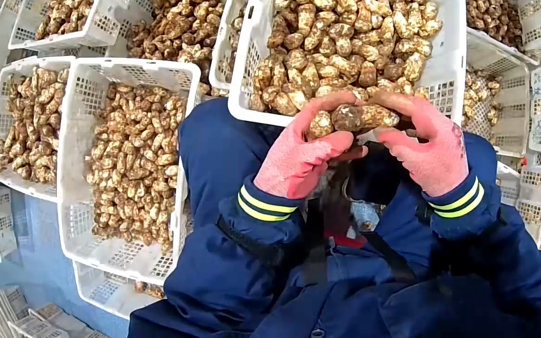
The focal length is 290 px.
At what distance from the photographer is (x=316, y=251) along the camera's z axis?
397mm

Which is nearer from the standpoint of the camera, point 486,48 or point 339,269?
point 339,269

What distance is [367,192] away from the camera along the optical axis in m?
0.686

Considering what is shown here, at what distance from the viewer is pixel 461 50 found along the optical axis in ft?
1.180

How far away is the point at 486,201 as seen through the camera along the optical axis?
238mm

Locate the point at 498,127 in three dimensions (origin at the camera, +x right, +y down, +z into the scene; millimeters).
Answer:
(825, -154, 792)

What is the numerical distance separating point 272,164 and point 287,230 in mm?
76

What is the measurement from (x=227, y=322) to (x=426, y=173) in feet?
0.866

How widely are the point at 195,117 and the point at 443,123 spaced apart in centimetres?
33.1

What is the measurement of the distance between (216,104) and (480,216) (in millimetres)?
377

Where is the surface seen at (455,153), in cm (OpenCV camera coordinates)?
(17.9, -1.5, 23.5)

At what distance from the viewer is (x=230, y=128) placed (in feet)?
1.341

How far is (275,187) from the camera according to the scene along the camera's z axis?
300 mm

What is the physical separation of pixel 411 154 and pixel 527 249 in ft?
0.650

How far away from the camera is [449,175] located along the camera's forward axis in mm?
240

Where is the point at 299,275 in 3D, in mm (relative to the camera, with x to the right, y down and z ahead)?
(35, 144, 367)

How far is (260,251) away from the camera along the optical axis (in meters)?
0.309

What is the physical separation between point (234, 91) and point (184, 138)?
0.111 metres

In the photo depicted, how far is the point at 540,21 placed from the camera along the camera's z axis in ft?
1.675
